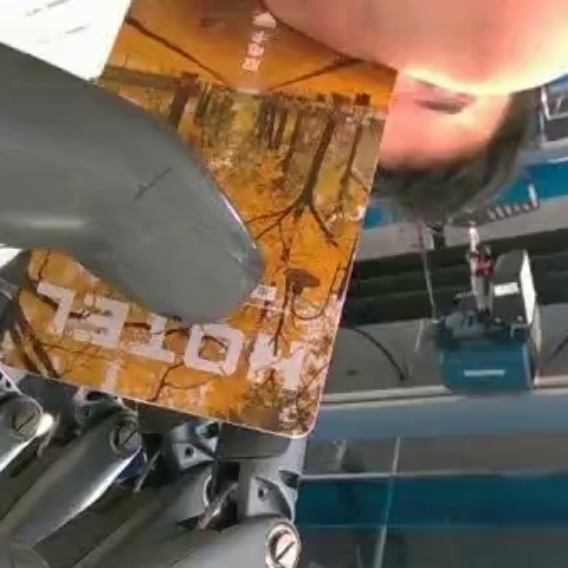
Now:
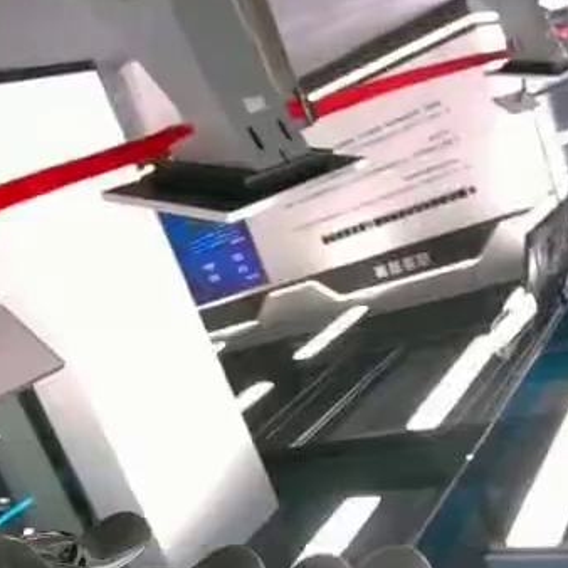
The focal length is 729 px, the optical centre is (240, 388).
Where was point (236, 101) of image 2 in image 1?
out of view
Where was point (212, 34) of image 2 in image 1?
out of view
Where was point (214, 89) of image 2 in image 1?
out of view
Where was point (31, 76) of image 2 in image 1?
out of view
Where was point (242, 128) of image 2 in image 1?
out of view
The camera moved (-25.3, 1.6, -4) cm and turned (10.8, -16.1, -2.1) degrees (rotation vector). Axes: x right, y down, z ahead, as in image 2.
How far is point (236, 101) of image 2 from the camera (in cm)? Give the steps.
In image 1: out of view, so can't triangulate
Estimated depth ≈ 131.8 cm
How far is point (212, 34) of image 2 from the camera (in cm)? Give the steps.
In image 1: out of view, so can't triangulate
Estimated depth ≈ 130.0 cm
